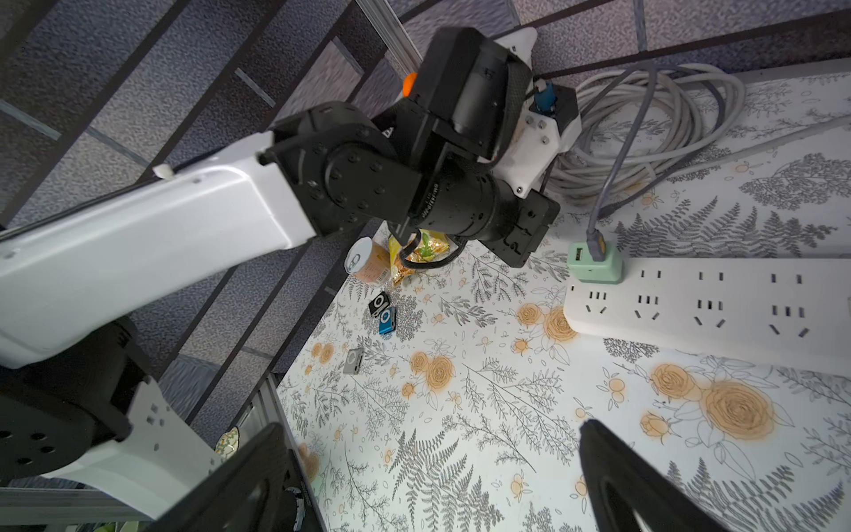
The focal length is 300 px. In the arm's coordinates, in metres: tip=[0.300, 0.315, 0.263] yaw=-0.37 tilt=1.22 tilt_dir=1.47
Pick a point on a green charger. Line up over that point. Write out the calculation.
Green charger: pixel (604, 272)
Going straight down, the gripper lands at: (602, 491)
Error right in the picture ~ 0.064 m
Error up in the picture ~ 0.156 m
Picture right, in the arm's axes = (cos(yaw), sin(yaw)) = (cos(-0.37), sin(-0.37)) = (0.932, -0.362)
Picture up, in the arm's axes = (-sin(yaw), cos(yaw)) = (0.362, 0.932)
Move = error right * picture right + error up * picture up = 0.064 * (0.932, -0.362) + 0.156 * (0.362, 0.932) = (0.116, 0.122) m
Goal = tip + move = (0.300, 0.315) + (0.116, 0.122) = (0.416, 0.437) m
Distance to move = sqrt(0.116**2 + 0.122**2) = 0.168 m
Lined up already (within 0.02 m)? 0.168 >= 0.02, so no
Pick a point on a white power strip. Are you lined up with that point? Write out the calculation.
White power strip: pixel (767, 311)
Going straight down, the gripper lands at: (602, 491)
Error right in the picture ~ 0.154 m
Error up in the picture ~ 0.100 m
Picture right, in the arm's axes = (cos(yaw), sin(yaw)) = (cos(-0.37), sin(-0.37)) = (0.932, -0.362)
Picture up, in the arm's axes = (-sin(yaw), cos(yaw)) = (0.362, 0.932)
Move = error right * picture right + error up * picture up = 0.154 * (0.932, -0.362) + 0.100 * (0.362, 0.932) = (0.180, 0.037) m
Goal = tip + move = (0.300, 0.315) + (0.180, 0.037) = (0.480, 0.352) m
Distance to move = sqrt(0.180**2 + 0.037**2) = 0.184 m
Lined up (within 0.02 m)? 0.184 >= 0.02, so no
